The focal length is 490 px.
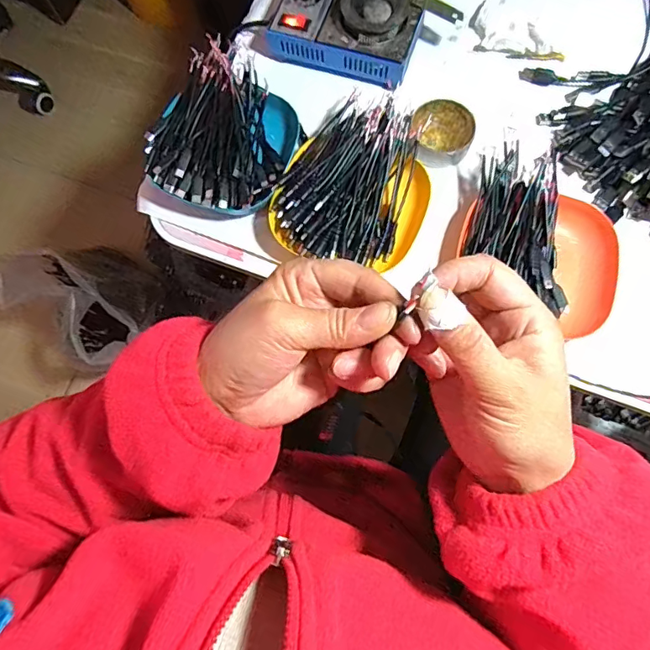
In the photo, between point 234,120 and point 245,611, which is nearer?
point 245,611

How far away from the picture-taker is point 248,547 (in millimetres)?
265

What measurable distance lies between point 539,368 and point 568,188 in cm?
32.7

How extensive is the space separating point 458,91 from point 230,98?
244 millimetres

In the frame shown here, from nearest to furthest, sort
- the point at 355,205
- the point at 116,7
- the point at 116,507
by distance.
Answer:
the point at 116,507
the point at 355,205
the point at 116,7

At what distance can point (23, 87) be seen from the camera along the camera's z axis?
45.26 inches

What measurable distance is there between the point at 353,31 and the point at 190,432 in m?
0.44

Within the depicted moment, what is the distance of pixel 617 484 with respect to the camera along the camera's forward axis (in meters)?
0.25

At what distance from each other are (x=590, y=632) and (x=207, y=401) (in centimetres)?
21.5

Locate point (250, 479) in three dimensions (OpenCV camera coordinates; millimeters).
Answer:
(-42, 88, 290)

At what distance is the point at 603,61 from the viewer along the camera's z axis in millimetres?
503

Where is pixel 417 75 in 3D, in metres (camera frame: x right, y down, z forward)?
(0.102, -0.275, 0.525)

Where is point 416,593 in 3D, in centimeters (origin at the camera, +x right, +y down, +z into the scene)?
(5.1, 14.9, 28.1)

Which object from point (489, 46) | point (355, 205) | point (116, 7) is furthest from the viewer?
point (116, 7)

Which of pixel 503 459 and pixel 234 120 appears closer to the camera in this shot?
pixel 503 459

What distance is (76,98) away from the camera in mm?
1202

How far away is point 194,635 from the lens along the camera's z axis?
0.20 meters

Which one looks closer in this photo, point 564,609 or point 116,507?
point 564,609

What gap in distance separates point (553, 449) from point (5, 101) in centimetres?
138.0

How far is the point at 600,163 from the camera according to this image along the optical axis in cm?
46.2

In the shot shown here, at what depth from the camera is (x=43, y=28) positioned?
4.132 ft

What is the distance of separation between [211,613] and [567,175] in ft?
1.59

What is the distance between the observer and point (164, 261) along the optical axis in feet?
3.15
